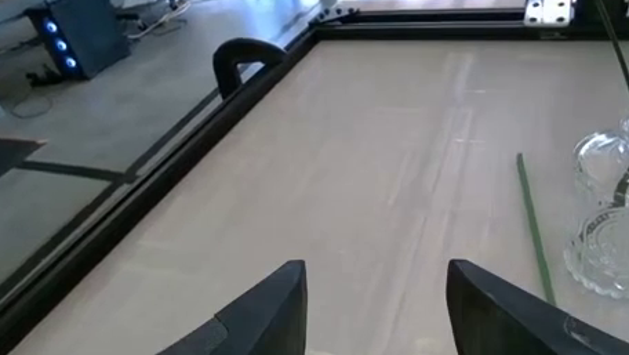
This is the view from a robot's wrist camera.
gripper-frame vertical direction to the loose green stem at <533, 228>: down
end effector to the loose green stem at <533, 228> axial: 20 centimetres
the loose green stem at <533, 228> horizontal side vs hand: right
